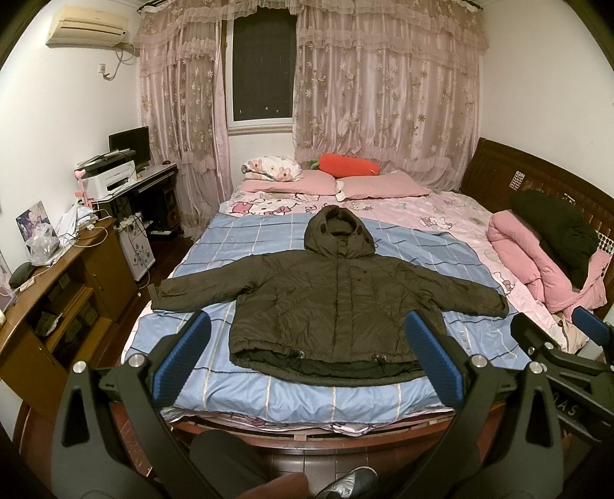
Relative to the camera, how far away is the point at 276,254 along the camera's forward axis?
884 mm

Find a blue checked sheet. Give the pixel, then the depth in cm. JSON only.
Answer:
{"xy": [292, 395], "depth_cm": 44.8}

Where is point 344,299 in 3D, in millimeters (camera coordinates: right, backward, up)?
(116, -699, -172)

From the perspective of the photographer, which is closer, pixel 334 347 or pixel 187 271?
pixel 334 347

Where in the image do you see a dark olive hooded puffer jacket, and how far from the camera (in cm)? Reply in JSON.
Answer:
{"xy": [330, 292], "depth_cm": 73.1}

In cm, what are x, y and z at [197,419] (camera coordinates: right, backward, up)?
(-32.9, -50.3, -53.0)

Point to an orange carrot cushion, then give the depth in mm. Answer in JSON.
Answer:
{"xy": [351, 166], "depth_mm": 1734}

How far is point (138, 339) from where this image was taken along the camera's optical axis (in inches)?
20.47

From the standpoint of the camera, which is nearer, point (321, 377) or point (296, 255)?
point (321, 377)

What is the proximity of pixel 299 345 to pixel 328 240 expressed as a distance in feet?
1.51

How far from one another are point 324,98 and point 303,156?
1.643ft

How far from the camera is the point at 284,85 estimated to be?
1.61 meters

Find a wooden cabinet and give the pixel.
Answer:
(58,299)

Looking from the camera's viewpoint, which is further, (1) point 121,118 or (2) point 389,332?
(1) point 121,118

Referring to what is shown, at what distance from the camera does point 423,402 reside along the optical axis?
1.392ft

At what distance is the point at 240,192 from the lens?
5.136 ft

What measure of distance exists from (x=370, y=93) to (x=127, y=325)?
2372 mm

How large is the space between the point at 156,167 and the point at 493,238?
2521mm

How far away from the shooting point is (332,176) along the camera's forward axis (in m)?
1.73

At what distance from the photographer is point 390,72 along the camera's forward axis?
1.41m

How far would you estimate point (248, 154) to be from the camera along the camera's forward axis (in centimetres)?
184.8
